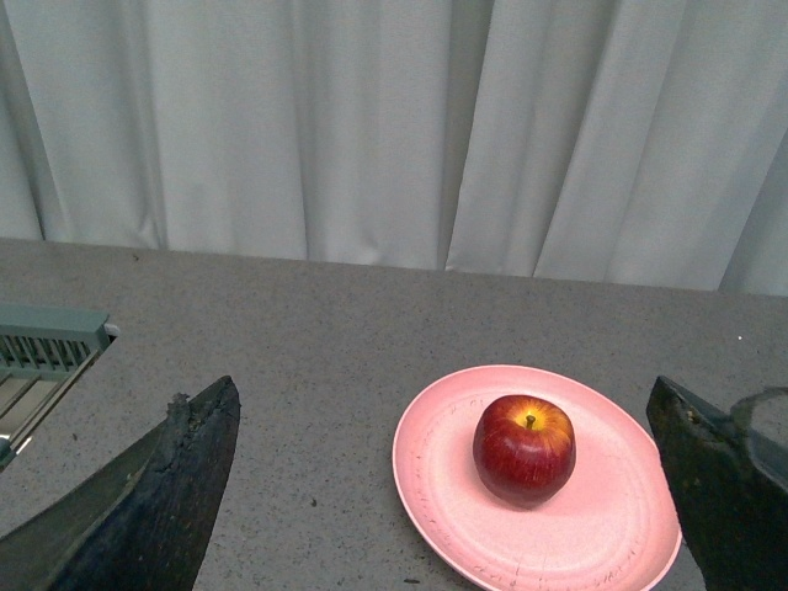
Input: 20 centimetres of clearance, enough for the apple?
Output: Yes
